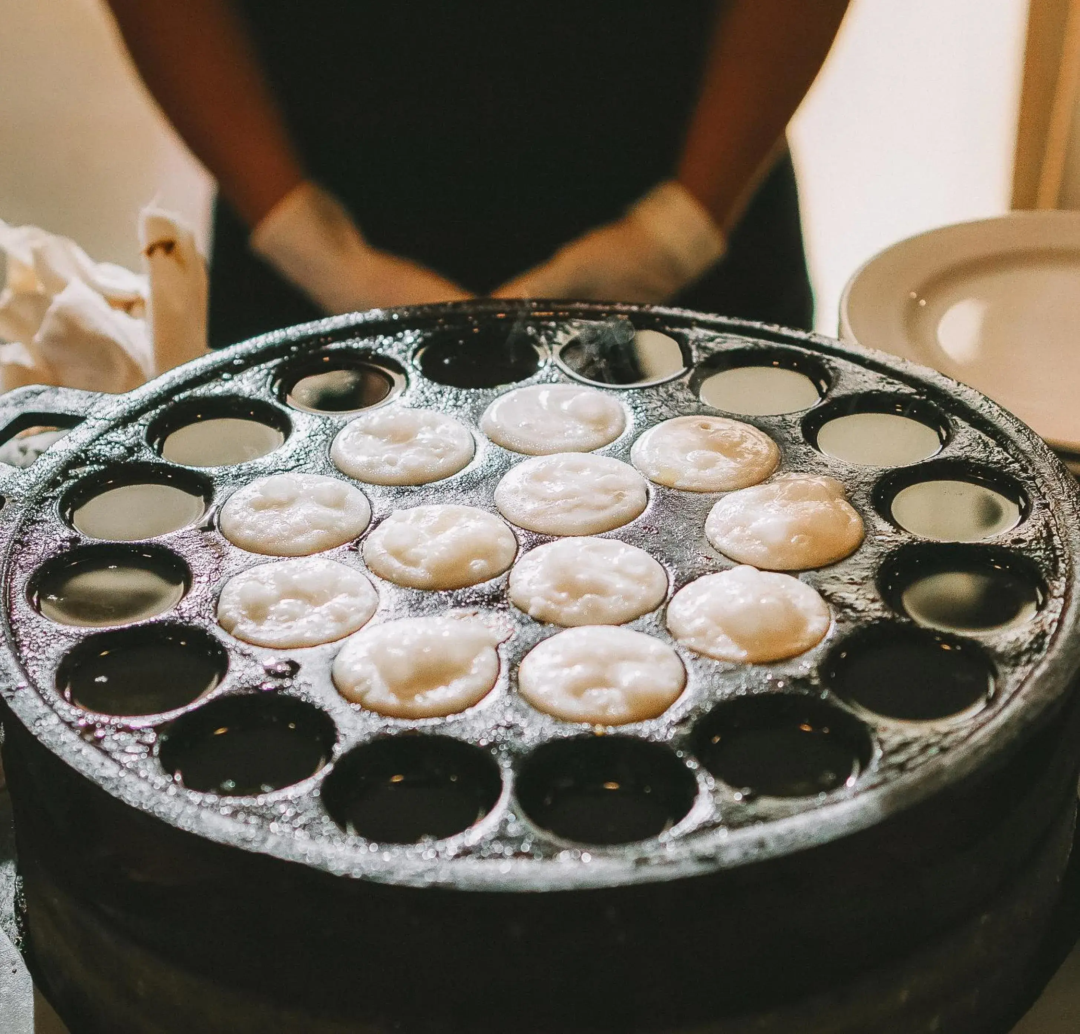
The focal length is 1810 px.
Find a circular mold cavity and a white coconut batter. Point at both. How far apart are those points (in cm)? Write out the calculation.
Circular mold cavity: at (606, 790), depth ≈ 50.6 cm
White coconut batter: at (420, 666), depth ≈ 53.6 cm
Offset across the image ≈ 6.3 cm
Depth offset = 53.6 - 50.6 = 3.0 cm
Straight-line distance = √(offset across the image² + depth offset²) = √(6.3² + 3.0²) = 7.0 cm
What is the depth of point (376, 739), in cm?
50.9
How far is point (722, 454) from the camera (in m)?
0.639
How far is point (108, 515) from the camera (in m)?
0.616
